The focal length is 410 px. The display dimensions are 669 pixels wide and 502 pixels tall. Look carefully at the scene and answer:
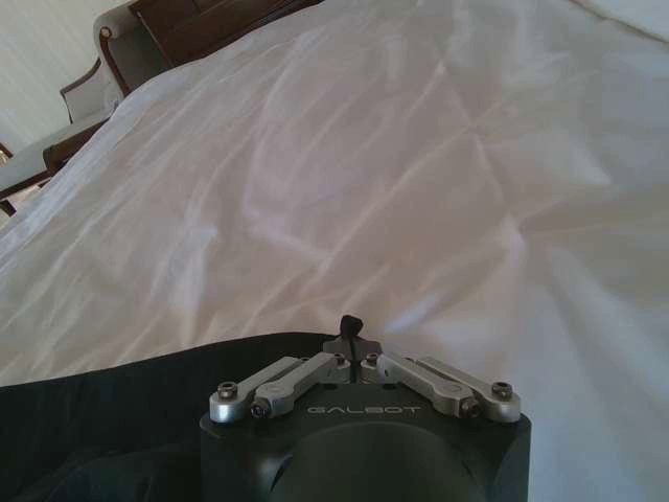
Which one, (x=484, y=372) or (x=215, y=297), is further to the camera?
(x=215, y=297)

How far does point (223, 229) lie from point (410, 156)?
0.654 feet

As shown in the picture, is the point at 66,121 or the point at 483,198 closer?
the point at 483,198

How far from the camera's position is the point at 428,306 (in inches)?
9.25

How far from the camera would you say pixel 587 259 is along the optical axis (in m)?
0.211

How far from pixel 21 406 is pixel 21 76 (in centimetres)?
404.1

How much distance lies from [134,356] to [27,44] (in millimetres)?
3929

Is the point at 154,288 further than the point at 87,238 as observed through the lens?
No

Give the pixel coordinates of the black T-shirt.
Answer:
(125, 403)

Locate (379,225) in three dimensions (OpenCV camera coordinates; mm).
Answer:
(39, -22, 316)

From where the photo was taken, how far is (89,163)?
32.53 inches

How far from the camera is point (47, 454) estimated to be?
0.285 m

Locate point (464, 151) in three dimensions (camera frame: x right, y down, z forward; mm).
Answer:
(110, -84, 333)

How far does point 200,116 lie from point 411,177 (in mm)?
537

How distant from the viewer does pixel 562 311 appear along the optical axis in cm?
19.6

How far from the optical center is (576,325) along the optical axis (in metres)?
0.188

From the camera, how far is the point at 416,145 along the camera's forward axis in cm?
37.1

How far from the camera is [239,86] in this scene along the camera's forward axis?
78.6 cm
